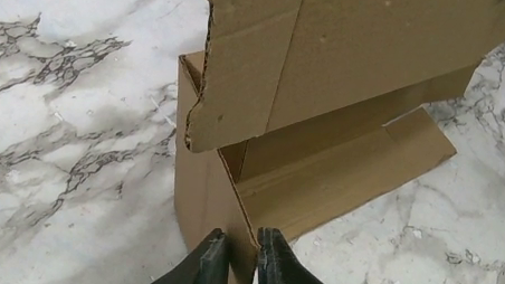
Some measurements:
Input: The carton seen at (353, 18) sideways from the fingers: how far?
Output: Roughly 37 mm to the right for the carton seen at (353, 18).
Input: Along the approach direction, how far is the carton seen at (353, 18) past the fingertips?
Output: Around 54 mm forward.
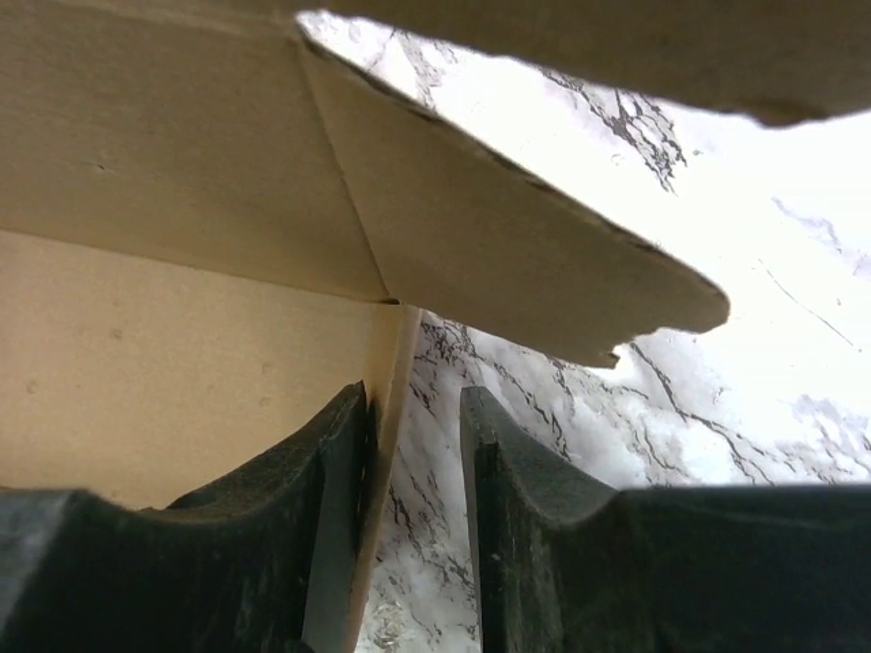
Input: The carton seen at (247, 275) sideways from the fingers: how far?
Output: Roughly 57 mm to the left for the carton seen at (247, 275).
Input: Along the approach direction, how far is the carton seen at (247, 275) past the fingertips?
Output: Around 50 mm forward.
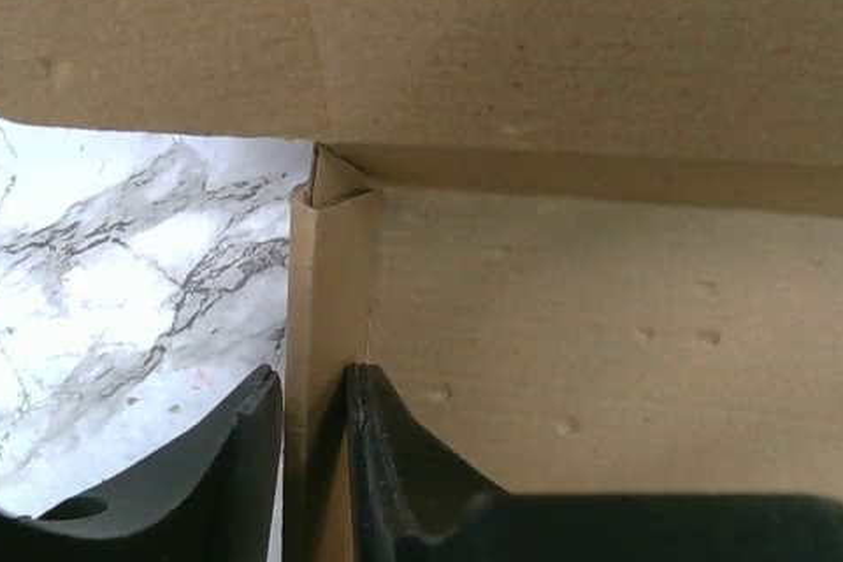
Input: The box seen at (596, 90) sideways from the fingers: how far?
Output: Roughly 38 mm to the right for the box seen at (596, 90).
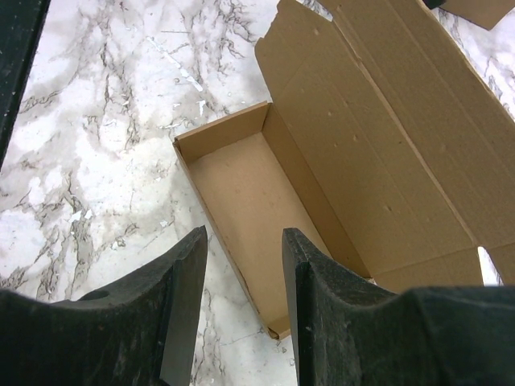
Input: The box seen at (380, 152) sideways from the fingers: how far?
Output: Roughly 90 mm to the right for the box seen at (380, 152).
